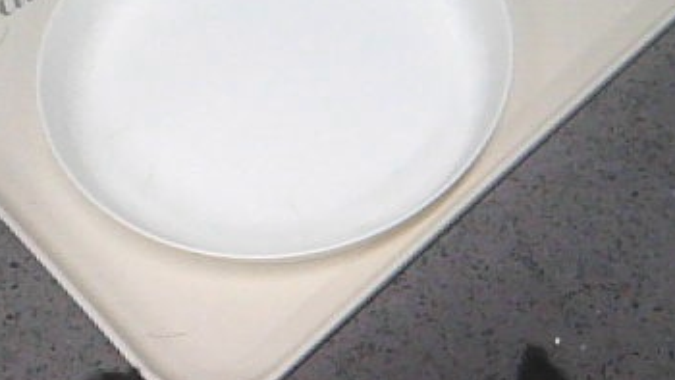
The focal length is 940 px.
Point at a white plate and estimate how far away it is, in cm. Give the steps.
Location: (276, 64)
Endpoints: (39, 68), (510, 68)
Apparent size = 510 − 39 = 471 px
Real size ≈ 18.3 cm
Distance = focal length × real size / apparent size = 940 × 18.3 / 471 = 36.5 cm
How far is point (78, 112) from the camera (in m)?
0.37
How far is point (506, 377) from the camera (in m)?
0.32
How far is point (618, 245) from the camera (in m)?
0.34
